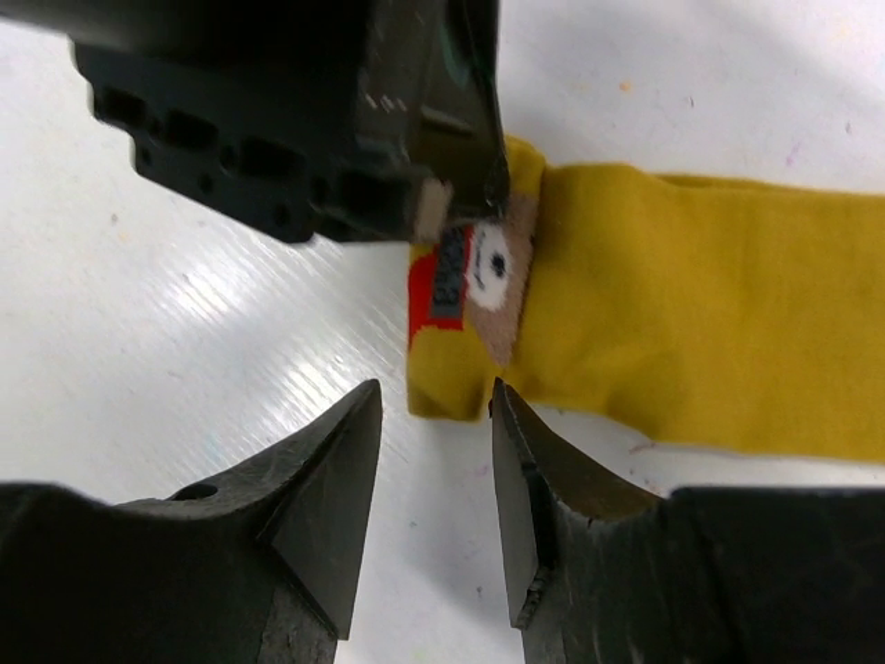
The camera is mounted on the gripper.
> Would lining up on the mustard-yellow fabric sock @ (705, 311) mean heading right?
yes
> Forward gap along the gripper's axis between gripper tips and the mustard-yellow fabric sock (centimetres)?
3.0
